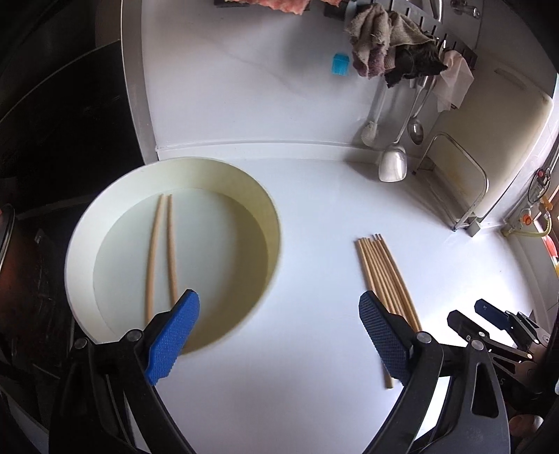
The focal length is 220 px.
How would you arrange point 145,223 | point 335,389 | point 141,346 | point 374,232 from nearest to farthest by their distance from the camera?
1. point 141,346
2. point 335,389
3. point 145,223
4. point 374,232

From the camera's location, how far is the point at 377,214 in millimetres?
391

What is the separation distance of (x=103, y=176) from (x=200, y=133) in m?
0.220

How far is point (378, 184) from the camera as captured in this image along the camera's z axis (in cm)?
45.4

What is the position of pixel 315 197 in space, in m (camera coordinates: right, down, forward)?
(0.068, -0.067, 0.392)

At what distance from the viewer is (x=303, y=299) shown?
0.272m

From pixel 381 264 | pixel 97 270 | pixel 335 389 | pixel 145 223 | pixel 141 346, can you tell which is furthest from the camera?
pixel 381 264

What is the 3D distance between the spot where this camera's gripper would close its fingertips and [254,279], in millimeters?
128

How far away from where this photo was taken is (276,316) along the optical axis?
254 millimetres

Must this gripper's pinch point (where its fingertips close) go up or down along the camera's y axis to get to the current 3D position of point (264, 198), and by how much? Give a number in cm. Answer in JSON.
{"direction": "up", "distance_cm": 8.0}

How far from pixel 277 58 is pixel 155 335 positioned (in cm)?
41.8

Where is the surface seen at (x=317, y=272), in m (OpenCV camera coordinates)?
(0.054, 0.055, 0.300)

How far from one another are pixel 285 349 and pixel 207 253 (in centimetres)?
15.4

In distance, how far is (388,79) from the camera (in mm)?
276

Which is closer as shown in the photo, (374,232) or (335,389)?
(335,389)

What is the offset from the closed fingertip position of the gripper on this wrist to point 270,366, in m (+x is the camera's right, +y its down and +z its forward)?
(-0.010, 0.118, 0.084)

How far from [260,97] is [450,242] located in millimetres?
509

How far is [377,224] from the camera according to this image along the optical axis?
1.224 feet

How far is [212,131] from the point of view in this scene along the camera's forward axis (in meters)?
0.387

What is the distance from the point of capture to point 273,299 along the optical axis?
0.267 m

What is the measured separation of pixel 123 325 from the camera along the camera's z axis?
0.189 metres

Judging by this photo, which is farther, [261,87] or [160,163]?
[261,87]

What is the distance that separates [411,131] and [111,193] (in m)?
0.583

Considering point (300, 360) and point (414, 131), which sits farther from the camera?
point (414, 131)

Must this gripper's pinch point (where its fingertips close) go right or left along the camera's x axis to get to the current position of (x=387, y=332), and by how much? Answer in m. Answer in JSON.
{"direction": "right", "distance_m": 0.048}

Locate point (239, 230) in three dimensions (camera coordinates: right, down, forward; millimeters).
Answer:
(-56, -4, 295)

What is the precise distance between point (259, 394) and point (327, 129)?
493mm
